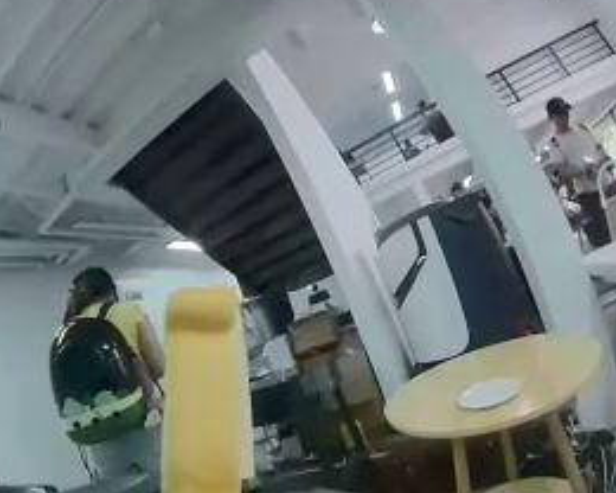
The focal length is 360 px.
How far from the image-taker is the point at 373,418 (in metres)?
1.75

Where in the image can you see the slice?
[202, 484]

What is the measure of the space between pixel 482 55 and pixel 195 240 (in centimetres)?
651.9

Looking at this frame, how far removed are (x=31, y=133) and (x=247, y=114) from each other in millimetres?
1507

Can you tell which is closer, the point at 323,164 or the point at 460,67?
the point at 460,67

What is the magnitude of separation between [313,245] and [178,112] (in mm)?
1930

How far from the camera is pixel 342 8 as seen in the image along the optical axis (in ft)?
18.68

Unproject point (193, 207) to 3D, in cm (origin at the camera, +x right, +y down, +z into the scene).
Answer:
(-101.6, -37.3, 311.4)

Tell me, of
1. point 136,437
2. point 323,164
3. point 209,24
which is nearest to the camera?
point 136,437

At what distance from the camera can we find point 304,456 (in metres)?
1.68

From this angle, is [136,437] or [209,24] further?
[209,24]

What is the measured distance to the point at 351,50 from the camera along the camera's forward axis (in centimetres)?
637.1

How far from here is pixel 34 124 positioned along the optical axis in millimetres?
1744

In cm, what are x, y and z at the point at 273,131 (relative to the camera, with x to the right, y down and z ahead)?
(-17.9, -66.3, 205.2)

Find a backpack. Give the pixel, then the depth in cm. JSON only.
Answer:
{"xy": [88, 375], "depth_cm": 92.3}

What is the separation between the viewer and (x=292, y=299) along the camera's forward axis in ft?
8.89

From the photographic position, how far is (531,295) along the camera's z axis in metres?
1.85

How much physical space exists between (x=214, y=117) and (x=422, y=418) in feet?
7.95

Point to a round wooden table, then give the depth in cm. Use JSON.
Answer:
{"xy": [522, 370], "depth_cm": 85.0}

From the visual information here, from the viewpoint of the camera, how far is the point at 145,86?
2.09m
